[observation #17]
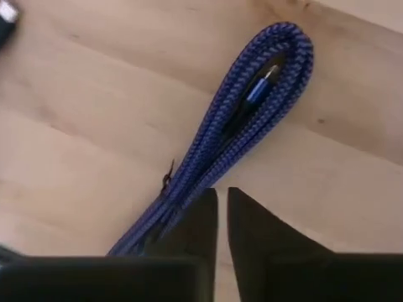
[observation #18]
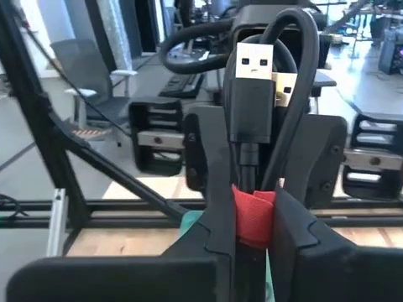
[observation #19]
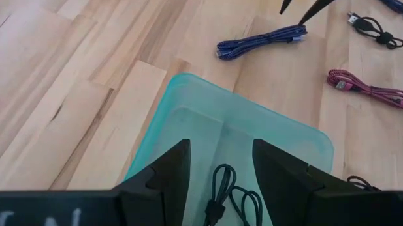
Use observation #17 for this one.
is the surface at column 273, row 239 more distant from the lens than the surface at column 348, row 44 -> No.
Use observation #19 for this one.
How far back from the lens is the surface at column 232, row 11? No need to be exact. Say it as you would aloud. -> Thirty-five centimetres.
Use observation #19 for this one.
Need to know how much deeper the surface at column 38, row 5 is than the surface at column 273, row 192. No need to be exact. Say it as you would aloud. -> Nineteen centimetres.
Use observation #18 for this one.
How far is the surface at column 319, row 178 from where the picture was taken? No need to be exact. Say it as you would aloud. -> Fifteen centimetres.
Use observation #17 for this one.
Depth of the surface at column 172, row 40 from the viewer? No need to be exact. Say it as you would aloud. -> Twelve centimetres.
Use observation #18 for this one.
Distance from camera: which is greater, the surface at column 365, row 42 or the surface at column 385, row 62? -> The surface at column 365, row 42.
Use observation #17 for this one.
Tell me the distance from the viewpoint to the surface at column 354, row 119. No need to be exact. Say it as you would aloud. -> Twelve centimetres.
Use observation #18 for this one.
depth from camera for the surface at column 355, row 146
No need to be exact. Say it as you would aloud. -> Sixteen centimetres.
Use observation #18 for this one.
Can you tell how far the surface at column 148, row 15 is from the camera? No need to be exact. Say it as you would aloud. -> Four hundred seventy-five centimetres.
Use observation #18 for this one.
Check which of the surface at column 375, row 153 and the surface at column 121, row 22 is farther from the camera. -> The surface at column 121, row 22.
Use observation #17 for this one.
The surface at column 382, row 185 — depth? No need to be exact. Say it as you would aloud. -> Thirteen centimetres.
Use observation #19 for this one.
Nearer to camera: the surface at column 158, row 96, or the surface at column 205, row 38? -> The surface at column 158, row 96.
